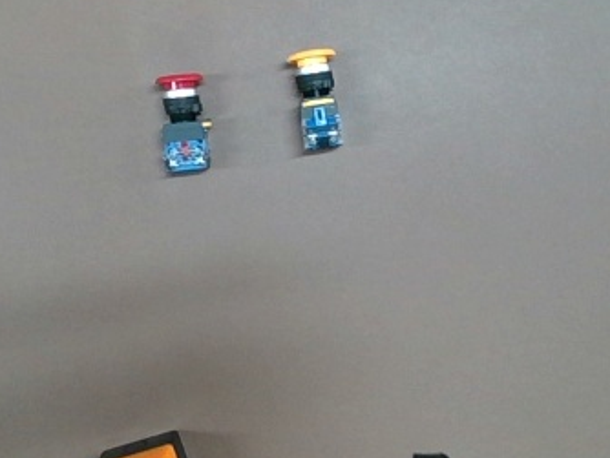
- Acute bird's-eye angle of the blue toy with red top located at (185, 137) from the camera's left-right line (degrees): 86
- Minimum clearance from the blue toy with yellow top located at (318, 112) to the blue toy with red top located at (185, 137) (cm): 7.1
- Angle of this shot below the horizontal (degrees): 84
